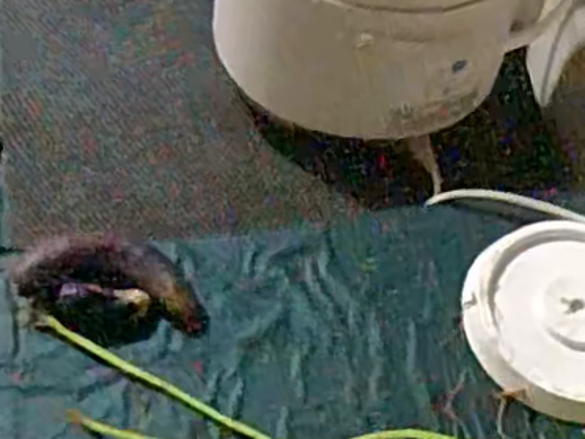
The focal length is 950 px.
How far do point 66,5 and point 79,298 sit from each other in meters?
0.407

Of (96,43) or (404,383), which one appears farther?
(96,43)

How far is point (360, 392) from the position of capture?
0.796 m

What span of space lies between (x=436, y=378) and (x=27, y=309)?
0.350m

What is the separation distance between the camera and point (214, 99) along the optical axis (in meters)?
1.026

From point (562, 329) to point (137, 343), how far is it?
1.162 feet

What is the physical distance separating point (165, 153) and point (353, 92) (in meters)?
0.232

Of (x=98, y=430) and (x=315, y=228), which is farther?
(x=315, y=228)

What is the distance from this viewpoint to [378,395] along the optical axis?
0.795 metres

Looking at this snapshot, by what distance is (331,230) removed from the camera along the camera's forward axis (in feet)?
2.798

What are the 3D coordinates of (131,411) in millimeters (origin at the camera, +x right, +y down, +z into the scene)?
(-130, 154, 755)

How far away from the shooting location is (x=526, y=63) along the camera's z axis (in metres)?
1.101

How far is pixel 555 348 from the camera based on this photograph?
784 mm

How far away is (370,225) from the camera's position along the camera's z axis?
854 mm

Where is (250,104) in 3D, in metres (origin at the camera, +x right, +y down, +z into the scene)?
(-0.045, -0.122, 1.006)

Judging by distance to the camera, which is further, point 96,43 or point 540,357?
point 96,43

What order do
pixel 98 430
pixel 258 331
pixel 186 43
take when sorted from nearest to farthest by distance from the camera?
pixel 98 430
pixel 258 331
pixel 186 43

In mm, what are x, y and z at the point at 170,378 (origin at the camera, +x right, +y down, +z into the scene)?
(-101, 132, 778)

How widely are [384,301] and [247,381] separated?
0.142 m

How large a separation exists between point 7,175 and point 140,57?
0.195 m

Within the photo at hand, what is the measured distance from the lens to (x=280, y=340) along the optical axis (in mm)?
806

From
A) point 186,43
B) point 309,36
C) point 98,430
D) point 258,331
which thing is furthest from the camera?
point 186,43

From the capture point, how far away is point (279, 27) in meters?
0.910
